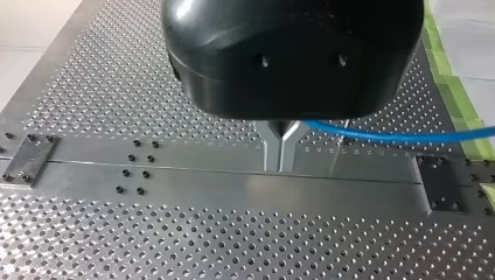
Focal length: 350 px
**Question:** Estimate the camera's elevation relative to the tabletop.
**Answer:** 441 mm.

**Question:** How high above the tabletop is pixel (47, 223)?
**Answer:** 0 mm.

